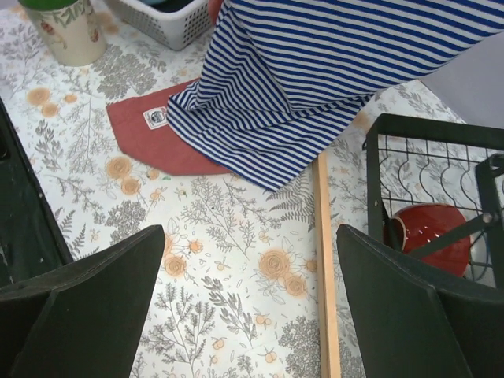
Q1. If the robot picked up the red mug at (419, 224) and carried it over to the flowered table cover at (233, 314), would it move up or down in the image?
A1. Down.

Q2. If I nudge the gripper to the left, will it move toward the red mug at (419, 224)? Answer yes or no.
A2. No.

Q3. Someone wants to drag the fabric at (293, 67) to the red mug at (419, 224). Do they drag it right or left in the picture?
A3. Right.

